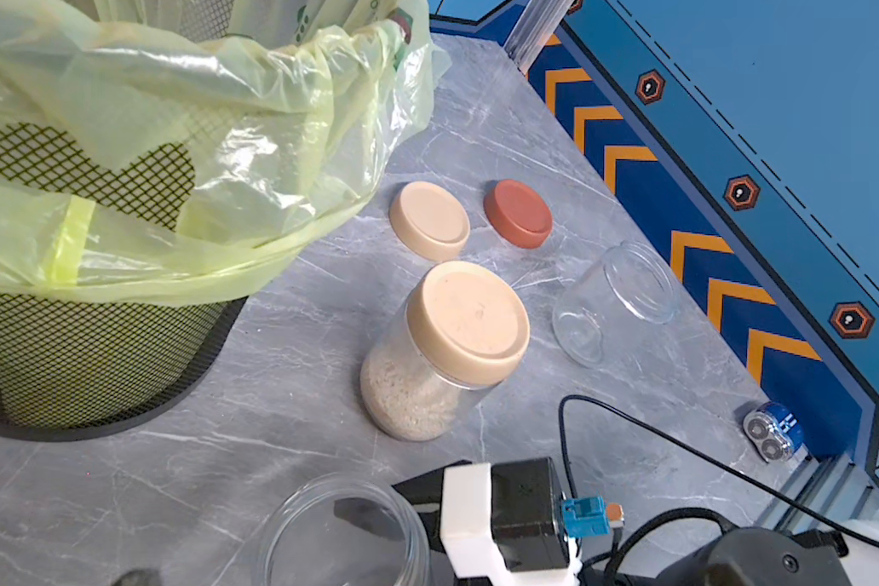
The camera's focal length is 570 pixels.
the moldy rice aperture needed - 0.073 m
